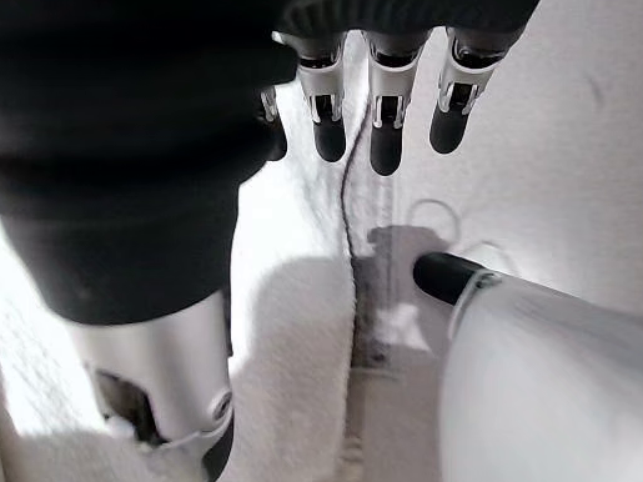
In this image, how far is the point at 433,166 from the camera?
609 millimetres

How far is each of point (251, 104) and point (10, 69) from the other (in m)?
0.030

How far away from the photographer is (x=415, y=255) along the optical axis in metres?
0.609

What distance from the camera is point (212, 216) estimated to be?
66 millimetres

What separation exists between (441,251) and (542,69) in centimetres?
31.6

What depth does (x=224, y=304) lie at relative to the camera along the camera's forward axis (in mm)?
76

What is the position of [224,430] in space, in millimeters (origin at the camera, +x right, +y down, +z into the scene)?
(-20, 39, 81)

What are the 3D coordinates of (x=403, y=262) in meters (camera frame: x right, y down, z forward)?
(0.129, 0.034, 0.610)

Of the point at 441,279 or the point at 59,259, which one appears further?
the point at 441,279

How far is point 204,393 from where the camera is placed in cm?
7.4

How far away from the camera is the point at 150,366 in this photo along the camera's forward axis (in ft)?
0.223

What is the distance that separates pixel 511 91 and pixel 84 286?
2.218 feet

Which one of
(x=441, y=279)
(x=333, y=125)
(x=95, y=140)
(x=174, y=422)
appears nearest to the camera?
(x=95, y=140)

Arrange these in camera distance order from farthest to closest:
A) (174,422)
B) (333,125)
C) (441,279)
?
1. (441,279)
2. (333,125)
3. (174,422)

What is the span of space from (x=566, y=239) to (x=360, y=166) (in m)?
0.337

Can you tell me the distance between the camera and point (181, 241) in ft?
0.210

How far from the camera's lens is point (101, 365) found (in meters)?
0.068

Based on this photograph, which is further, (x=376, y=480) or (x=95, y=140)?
(x=376, y=480)

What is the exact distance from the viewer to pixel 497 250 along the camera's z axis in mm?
604

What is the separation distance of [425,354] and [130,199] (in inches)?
24.30

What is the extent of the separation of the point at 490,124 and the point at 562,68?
140 mm

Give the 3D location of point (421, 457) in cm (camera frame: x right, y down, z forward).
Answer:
(16.1, 34.9, 61.7)

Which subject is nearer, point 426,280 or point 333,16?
point 333,16
